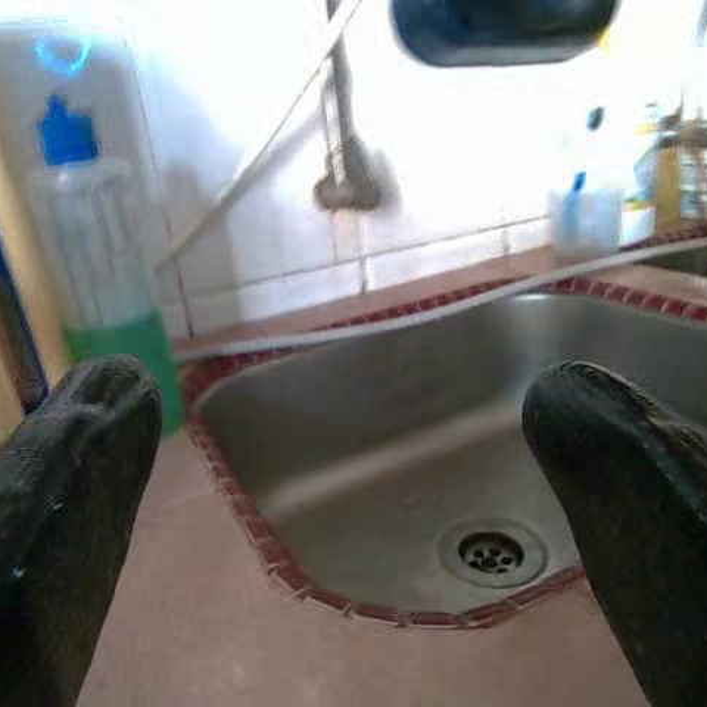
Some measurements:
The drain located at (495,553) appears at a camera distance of 48.6 centimetres.
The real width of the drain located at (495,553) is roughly 8.3 centimetres.
